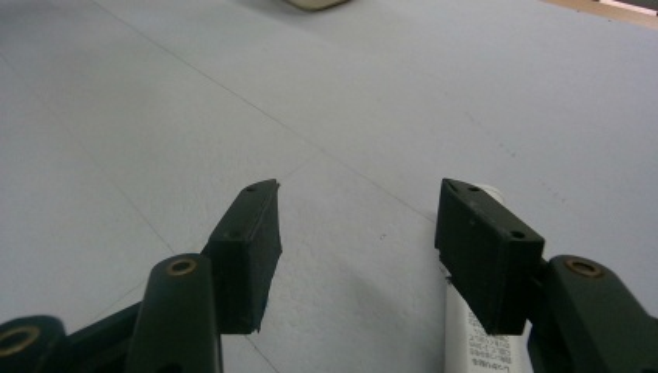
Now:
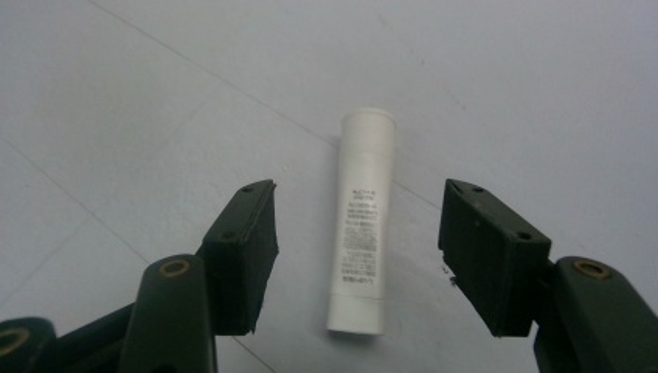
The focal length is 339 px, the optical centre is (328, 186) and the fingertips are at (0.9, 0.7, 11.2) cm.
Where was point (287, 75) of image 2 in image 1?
[382, 151]
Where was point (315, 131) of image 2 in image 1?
[412, 205]
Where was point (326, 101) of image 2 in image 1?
[422, 179]
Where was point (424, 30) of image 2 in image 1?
[511, 128]
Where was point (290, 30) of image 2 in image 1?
[383, 114]
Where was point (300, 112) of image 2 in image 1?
[396, 186]
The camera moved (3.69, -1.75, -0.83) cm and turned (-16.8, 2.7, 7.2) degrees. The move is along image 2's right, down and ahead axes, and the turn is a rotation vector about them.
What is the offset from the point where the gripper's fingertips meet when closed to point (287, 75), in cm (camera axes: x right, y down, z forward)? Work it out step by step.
Match in image 1: (382, 151)
Lens distortion: small
With the camera's turn undone = (382, 151) rotated by (16.8, -2.7, -7.2) degrees = (358, 39)
Shift in x = 358 - 287 = 71 px
Pixels from centre = 358 - 328 = 30 px
Depth = (focal length × move right - pixels from centre × move ahead) / shift = (339 × 3.69 - 30 × (-0.83)) / 71 = (1250.91 - (-24.9)) / 71 = 1275.81 / 71 = 18.0 cm
Right of the camera = (x - centre x) × depth / focal length = (287 - 328) × 18.0 / 339 = -2.2 cm
Down from the camera = (y - centre y) × depth / focal length = (75 - 186) × 18.0 / 339 = -5.9 cm
From the fingertips = (right, down, depth) - fingertips = (-2.2, -5.9, 18.0) - (0.9, 0.7, 11.2) = (-3.1, -6.6, 6.8) cm
If I closed now, would that point be between the fingertips? no
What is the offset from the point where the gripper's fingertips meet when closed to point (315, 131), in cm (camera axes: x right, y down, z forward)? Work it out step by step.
Match in image 1: (412, 205)
Lens distortion: small
With the camera's turn undone = (412, 205) rotated by (16.8, -2.7, -7.2) degrees = (393, 95)
Shift in x = 393 - 315 = 78 px
Pixels from centre = 393 - 328 = 65 px
Depth = (focal length × move right - pixels from centre × move ahead) / shift = (339 × 3.69 - 65 × (-0.83)) / 78 = (1250.91 - (-53.95)) / 78 = 1304.86 / 78 = 16.7 cm
Right of the camera = (x - centre x) × depth / focal length = (315 - 328) × 16.7 / 339 = -0.6 cm
Down from the camera = (y - centre y) × depth / focal length = (131 - 186) × 16.7 / 339 = -2.7 cm
From the fingertips = (right, down, depth) - fingertips = (-0.6, -2.7, 16.7) - (0.9, 0.7, 11.2) = (-1.5, -3.4, 5.5) cm
If I closed now, would that point be between the fingertips? no
